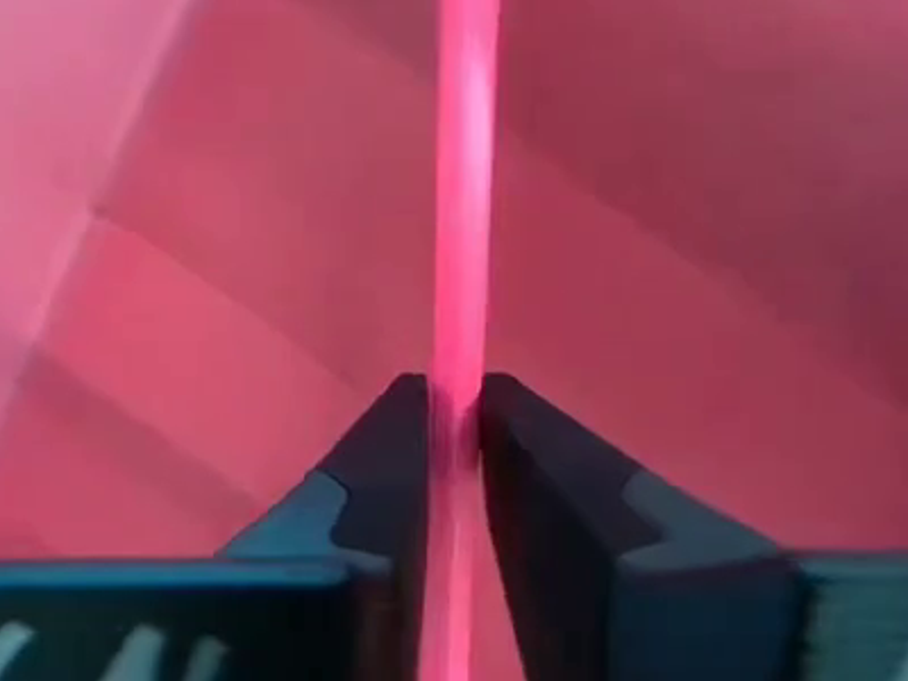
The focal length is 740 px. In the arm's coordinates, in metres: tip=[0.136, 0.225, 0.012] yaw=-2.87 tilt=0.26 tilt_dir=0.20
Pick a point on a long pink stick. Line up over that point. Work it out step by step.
Long pink stick: pixel (450, 400)
Spot straight below the gripper: (484, 345)
Gap right in the image ≈ -0.001 m
Gap up in the image ≈ 0.003 m
Image right, in the arm's axes = (cos(yaw), sin(yaw)) = (cos(-2.87), sin(-2.87)) = (-0.963, -0.268)
Image up, in the arm's axes = (-sin(yaw), cos(yaw)) = (0.268, -0.963)
Move = gap right × image right + gap up × image up = -0.001 × (-0.963, -0.268) + 0.003 × (0.268, -0.963) = (0.002, -0.003) m
Goal = tip + move = (0.136, 0.225) + (0.002, -0.003) = (0.138, 0.222) m
Length of the move = √(0.002² + (-0.003)²) = 0.004 m
Lined up before moving (within 0.02 m)? 0.004 < 0.02, so yes
